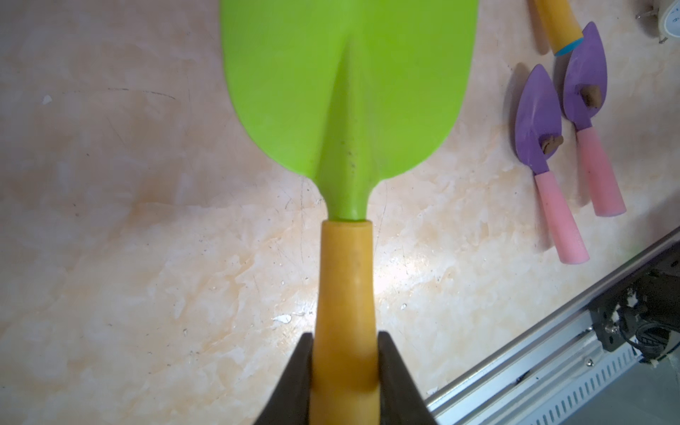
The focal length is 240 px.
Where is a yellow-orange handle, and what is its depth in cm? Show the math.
Location: (345, 385)
Opposite edges: (316, 322), (375, 322)
Apparent span = 375 - 316 = 59 px
True span ≈ 1.9 cm
Depth = focal length * true span / apparent span = 240 * 1.9 / 59 = 7.7 cm
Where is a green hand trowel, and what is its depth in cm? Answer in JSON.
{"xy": [348, 74], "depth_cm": 7.2}
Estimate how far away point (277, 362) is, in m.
0.233
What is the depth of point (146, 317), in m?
0.205
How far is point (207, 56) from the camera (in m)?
0.206
